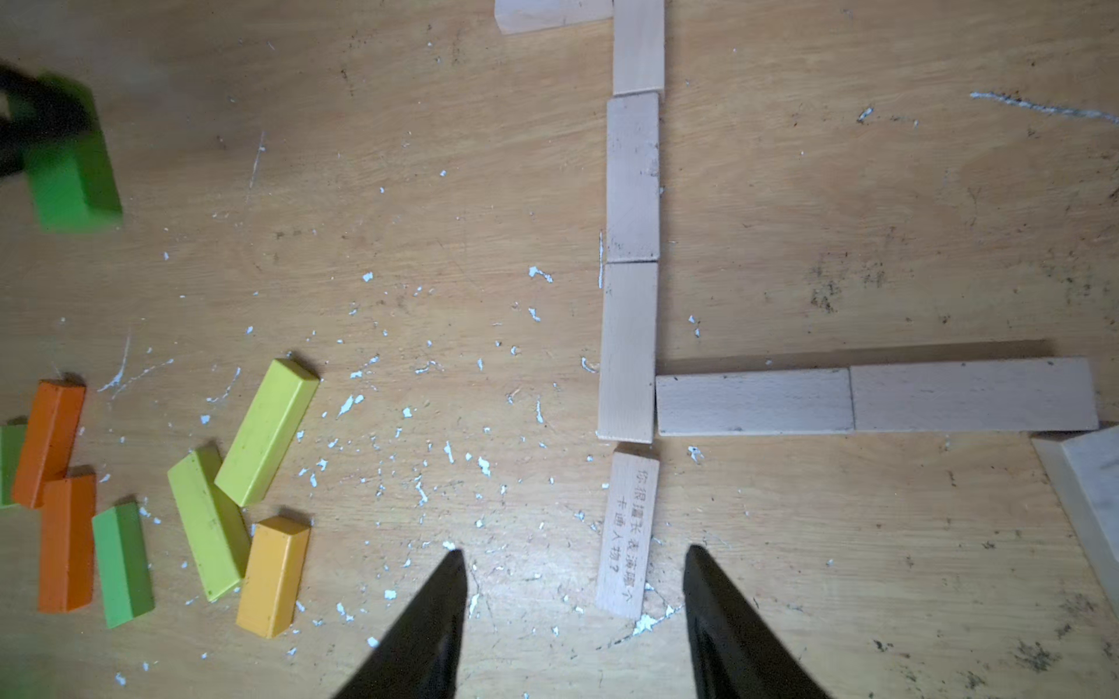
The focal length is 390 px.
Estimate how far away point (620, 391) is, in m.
0.206
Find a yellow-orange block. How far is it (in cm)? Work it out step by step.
Position in the image: (266, 613)
Edges: (246, 572), (299, 582)
Size in pixels = sqrt((299 - 246)**2 + (582 - 572)**2) = 54 px
Actual size ~ 3.3 cm
Distance from the camera = focal length * actual size / size in pixels = 390 * 3.3 / 54 = 23.8 cm
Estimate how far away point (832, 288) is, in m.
0.200
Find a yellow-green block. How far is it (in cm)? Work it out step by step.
Position in the image: (289, 384)
Edges: (233, 500), (298, 365)
Size in pixels = sqrt((298 - 233)**2 + (500 - 365)**2) = 150 px
Actual size ~ 9.3 cm
Distance from the camera = focal length * actual size / size in pixels = 390 * 9.3 / 150 = 24.2 cm
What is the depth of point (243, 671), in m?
0.258
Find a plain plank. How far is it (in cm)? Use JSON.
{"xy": [1004, 394], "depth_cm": 16.9}
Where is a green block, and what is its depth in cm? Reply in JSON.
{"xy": [118, 537], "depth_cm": 27.7}
